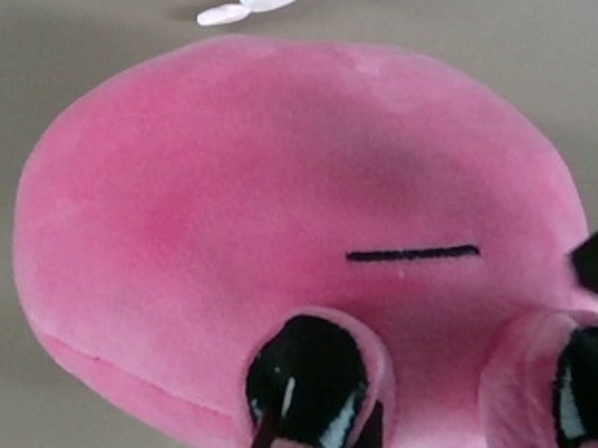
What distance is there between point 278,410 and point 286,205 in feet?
0.196

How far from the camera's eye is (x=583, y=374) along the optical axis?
0.495ft

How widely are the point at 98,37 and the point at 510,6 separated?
29.0cm

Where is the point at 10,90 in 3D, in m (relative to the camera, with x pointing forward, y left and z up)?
(0.503, 0.188, 0.088)

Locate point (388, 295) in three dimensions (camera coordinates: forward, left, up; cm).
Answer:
(17.9, -2.2, -1.7)

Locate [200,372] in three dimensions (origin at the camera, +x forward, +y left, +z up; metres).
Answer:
(0.183, 0.023, -0.035)

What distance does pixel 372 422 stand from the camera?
14.8cm

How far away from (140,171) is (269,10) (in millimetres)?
336

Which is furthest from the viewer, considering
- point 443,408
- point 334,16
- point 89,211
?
point 334,16

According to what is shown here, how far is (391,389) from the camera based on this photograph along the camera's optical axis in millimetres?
164

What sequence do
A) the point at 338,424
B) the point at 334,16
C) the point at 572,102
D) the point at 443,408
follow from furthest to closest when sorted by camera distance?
the point at 572,102 > the point at 334,16 > the point at 443,408 > the point at 338,424

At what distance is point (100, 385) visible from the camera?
0.195 m

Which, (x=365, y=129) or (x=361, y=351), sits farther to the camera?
(x=365, y=129)

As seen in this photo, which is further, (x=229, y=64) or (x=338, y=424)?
(x=229, y=64)

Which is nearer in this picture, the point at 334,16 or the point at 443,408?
the point at 443,408

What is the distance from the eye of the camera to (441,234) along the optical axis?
0.598ft

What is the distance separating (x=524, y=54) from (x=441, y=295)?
1.365ft

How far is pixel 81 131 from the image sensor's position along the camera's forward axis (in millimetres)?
204

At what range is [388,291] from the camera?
17.9cm

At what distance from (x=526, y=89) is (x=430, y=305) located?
42.1 centimetres

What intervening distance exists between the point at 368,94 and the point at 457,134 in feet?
0.085

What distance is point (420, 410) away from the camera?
0.572 feet

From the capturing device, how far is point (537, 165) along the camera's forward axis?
0.638ft
